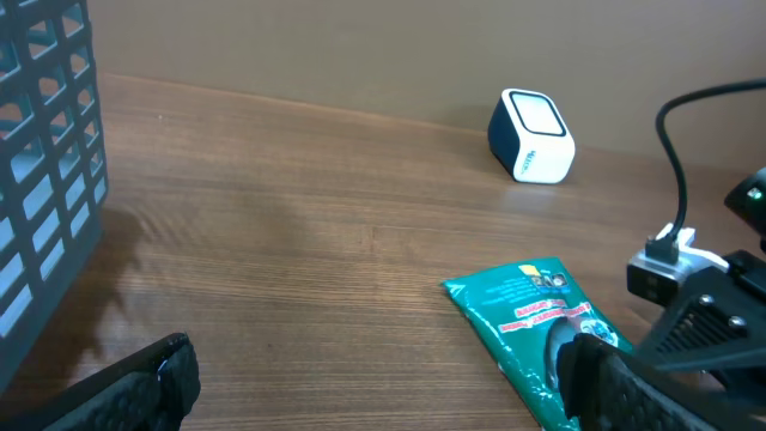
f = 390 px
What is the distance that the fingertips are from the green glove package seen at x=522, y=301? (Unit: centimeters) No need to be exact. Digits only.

26

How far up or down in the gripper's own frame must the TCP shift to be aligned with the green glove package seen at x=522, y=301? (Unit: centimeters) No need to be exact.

down by 13

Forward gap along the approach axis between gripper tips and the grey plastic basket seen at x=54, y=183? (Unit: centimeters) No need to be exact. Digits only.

14

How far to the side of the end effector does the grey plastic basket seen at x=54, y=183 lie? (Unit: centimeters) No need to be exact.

left by 20

